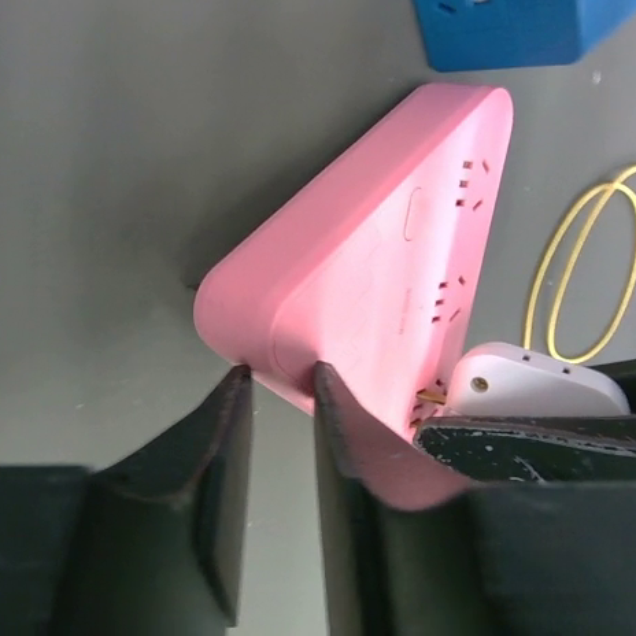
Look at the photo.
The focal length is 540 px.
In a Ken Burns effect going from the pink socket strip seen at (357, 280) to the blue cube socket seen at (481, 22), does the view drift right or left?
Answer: Right.
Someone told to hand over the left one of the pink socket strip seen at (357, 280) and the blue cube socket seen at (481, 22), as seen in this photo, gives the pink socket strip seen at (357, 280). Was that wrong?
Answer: No.
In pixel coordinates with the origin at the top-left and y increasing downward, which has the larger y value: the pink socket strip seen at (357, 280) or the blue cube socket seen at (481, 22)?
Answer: The pink socket strip.
